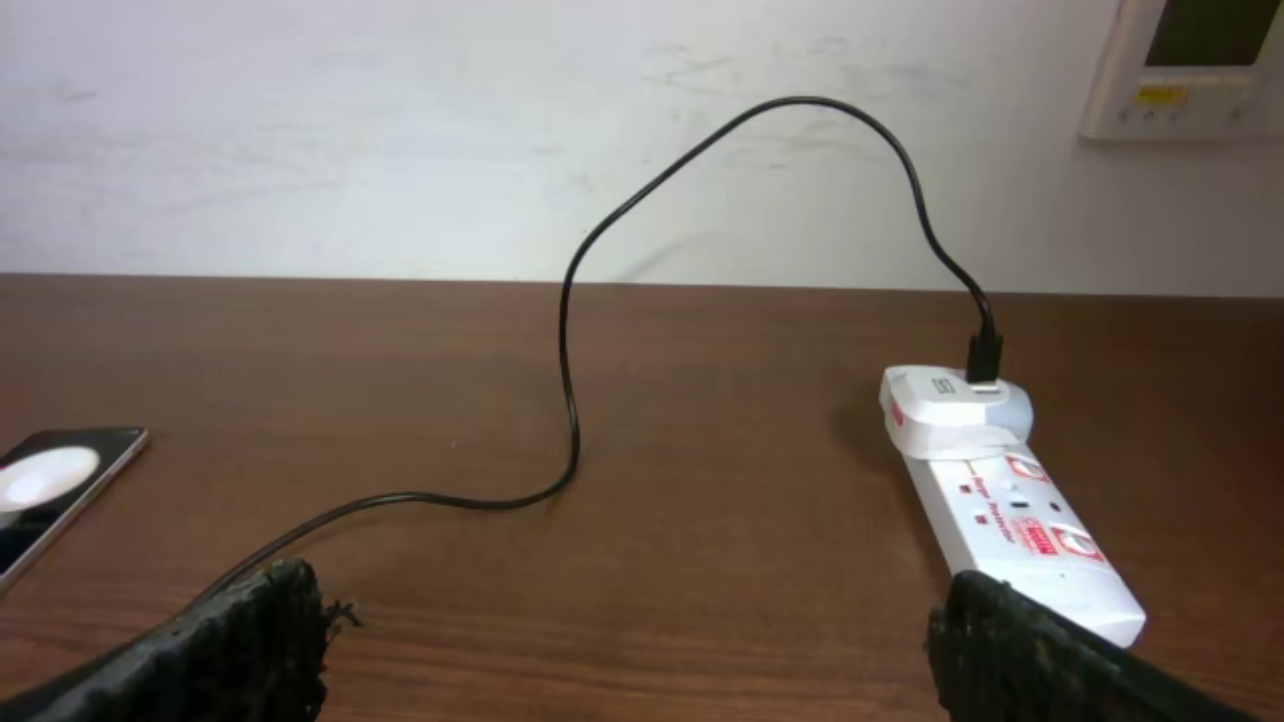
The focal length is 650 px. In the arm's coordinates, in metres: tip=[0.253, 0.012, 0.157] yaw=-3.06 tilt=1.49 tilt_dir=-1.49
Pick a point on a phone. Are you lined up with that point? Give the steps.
Phone: pixel (61, 468)
Going straight down, the gripper lands: below the image
Offset right in the image ≈ -0.342 m
Offset up in the image ≈ 0.232 m
Image right, in the arm's axes = (cos(yaw), sin(yaw)) = (cos(-3.06), sin(-3.06)) = (-0.997, -0.082)
Image up, in the arm's axes = (-sin(yaw), cos(yaw)) = (0.082, -0.997)
Move = offset right * image right + offset up * image up = -0.342 * (-0.997, -0.082) + 0.232 * (0.082, -0.997) = (0.360, -0.203) m
Goal = tip + move = (0.253, 0.012) + (0.360, -0.203) = (0.613, -0.191) m
Length of the move = sqrt(0.360^2 + (-0.203)^2) = 0.413 m
Lined up (within 0.02 m)? 0.413 >= 0.02, so no
